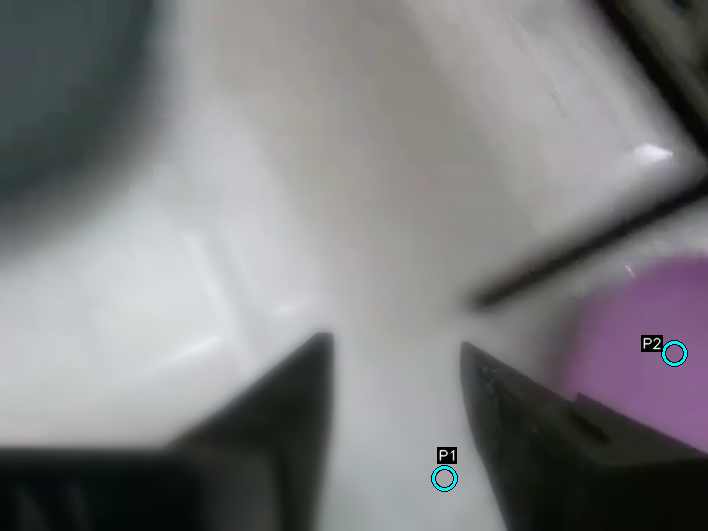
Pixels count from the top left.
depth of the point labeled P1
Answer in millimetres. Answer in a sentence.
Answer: The point labeled P1 is at a depth of 183 mm.
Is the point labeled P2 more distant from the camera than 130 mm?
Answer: Yes.
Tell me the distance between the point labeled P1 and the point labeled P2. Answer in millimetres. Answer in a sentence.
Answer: The vector from the point labeled P1 to the point labeled P2 has a length of 145 mm.
